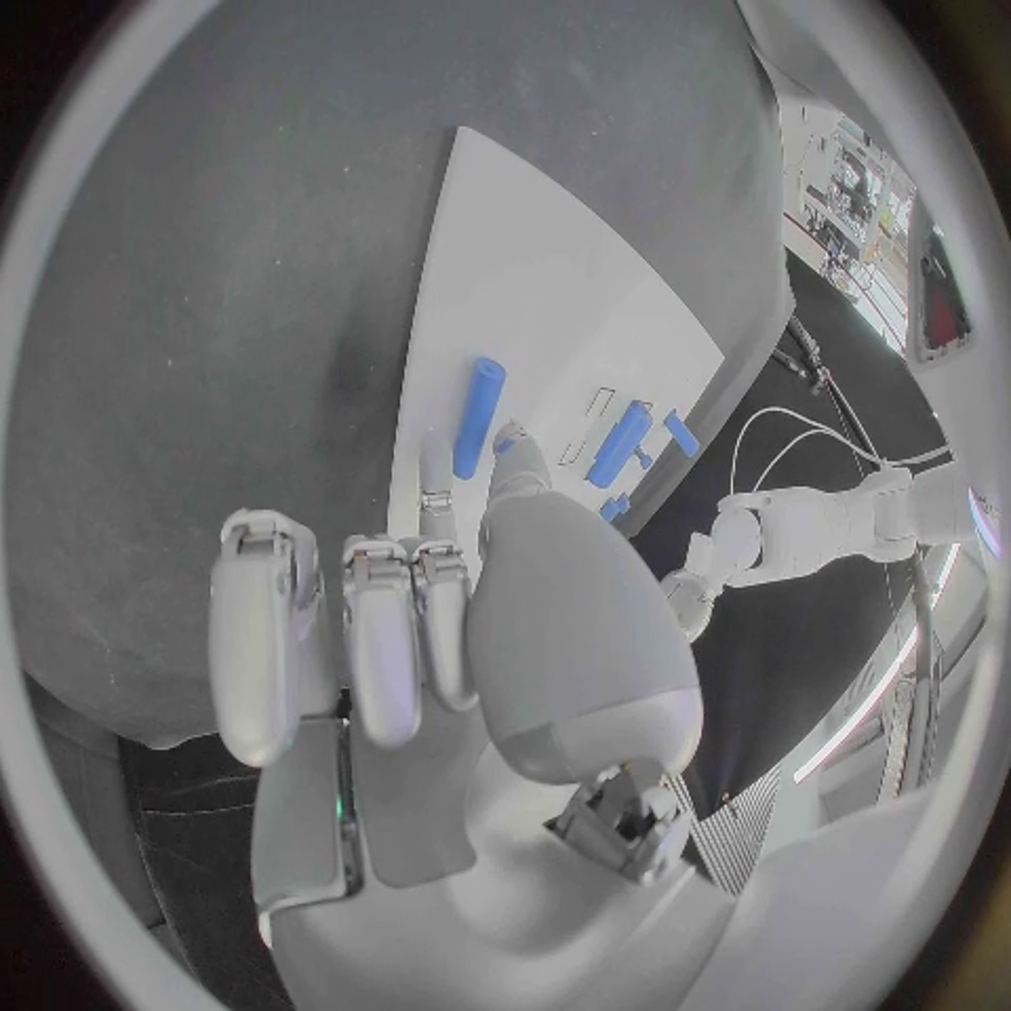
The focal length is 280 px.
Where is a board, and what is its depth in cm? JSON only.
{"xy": [548, 274], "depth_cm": 11.2}
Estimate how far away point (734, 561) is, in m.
0.307
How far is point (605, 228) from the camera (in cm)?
10.7
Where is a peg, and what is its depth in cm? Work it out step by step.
Location: (479, 415)
Opposite edges: (459, 478), (492, 361)
Apparent span = sqrt((492 - 459)**2 + (478 - 361)**2) = 122 px
Actual span ~ 5.7 cm
Distance from the camera = focal length * actual span / apparent span = 280 * 5.7 / 122 = 13.1 cm
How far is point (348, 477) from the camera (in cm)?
13.4
